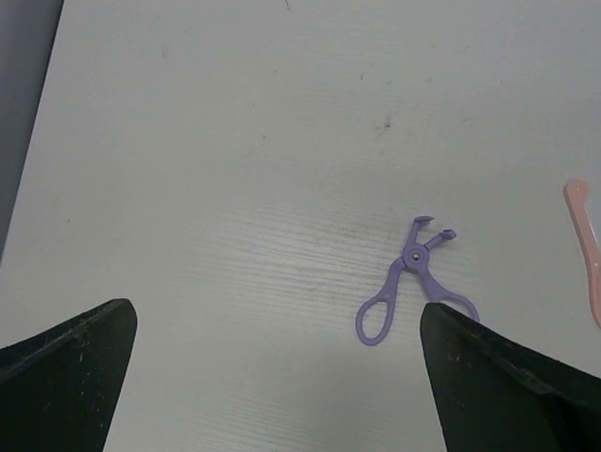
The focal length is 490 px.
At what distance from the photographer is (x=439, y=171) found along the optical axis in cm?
36.4

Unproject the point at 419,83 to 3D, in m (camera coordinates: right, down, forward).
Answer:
(0.091, -0.108, 0.379)

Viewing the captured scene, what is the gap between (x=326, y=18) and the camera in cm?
39.7

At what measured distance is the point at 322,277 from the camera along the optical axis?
0.357 m

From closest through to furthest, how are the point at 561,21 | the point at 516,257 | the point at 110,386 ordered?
the point at 110,386, the point at 516,257, the point at 561,21

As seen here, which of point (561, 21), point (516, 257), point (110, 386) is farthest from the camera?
point (561, 21)

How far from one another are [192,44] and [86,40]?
0.307ft

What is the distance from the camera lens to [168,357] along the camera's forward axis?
356 millimetres

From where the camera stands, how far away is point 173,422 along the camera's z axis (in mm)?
346

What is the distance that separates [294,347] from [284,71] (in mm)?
214

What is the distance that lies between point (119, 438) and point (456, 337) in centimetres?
31.6

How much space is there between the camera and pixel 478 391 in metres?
0.103

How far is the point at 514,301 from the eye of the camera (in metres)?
0.341

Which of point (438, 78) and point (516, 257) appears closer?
point (516, 257)

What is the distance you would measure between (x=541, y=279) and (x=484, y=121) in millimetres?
122

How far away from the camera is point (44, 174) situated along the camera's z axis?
15.57 inches

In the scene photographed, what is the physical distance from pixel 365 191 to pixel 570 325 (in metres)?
0.171

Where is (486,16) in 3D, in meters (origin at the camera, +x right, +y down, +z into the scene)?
(0.144, -0.161, 0.385)

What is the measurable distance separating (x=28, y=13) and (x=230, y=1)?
0.599 ft

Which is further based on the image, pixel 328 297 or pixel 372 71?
pixel 372 71

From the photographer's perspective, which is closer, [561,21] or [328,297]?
[328,297]

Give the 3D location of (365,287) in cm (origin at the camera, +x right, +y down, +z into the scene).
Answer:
(4.7, 4.5, 35.2)

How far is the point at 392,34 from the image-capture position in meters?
0.389
